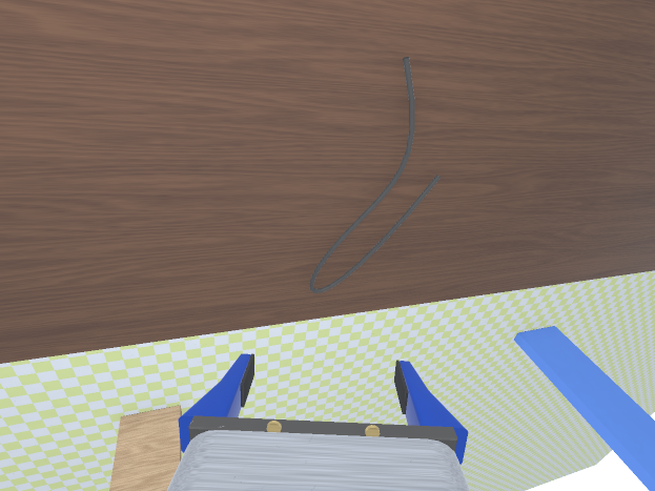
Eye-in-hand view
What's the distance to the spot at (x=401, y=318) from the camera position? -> I'd estimate 166.6 centimetres.
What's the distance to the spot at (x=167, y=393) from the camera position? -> I'd estimate 148.6 centimetres.
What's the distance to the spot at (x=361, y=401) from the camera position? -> I'd estimate 199.4 centimetres.
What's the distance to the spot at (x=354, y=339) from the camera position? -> I'd estimate 165.3 centimetres.
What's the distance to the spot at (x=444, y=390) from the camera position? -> I'd estimate 222.4 centimetres.
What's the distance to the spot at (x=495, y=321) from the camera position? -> I'd estimate 193.5 centimetres.
